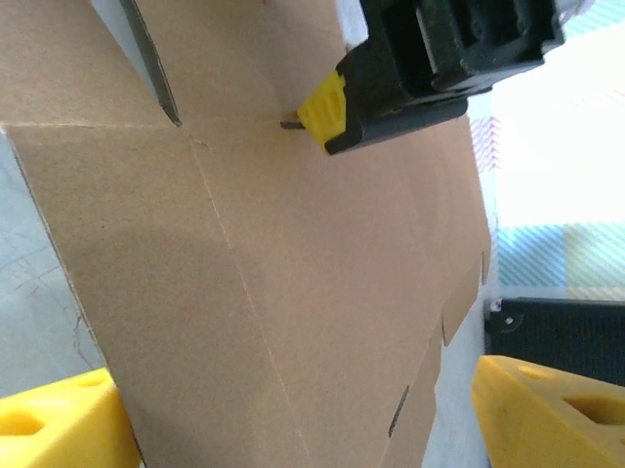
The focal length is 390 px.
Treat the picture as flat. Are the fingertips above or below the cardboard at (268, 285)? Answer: below
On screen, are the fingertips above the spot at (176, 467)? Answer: yes
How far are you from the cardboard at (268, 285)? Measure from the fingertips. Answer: roughly 7.2 cm
